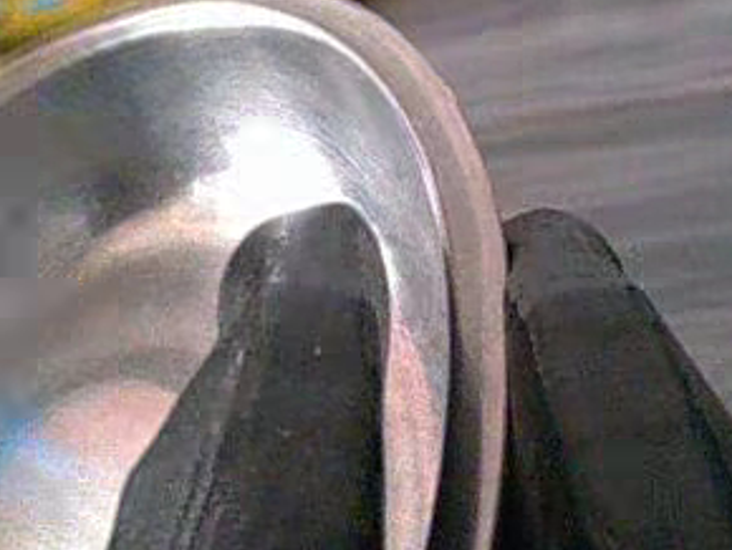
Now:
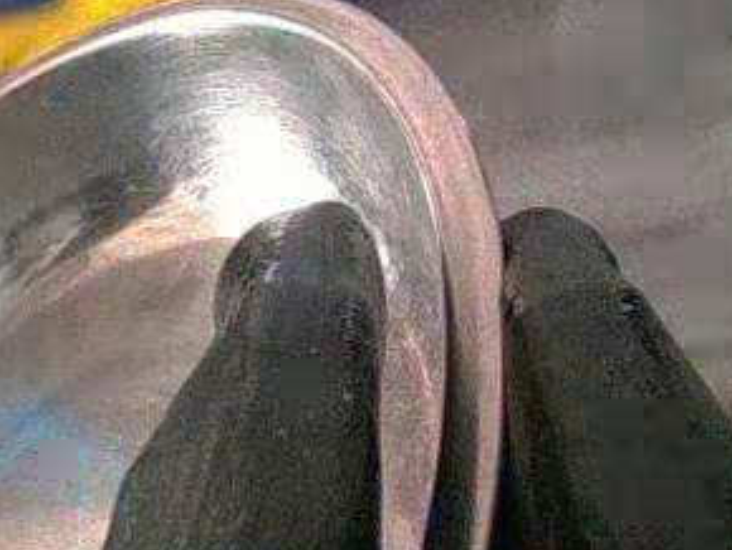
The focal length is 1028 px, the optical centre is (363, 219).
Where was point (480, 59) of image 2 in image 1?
out of view
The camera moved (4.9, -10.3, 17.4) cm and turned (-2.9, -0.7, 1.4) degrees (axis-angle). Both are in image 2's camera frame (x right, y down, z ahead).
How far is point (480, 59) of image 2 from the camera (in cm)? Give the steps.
Match in image 1: out of view, so can't triangulate
Depth ≈ 36.8 cm
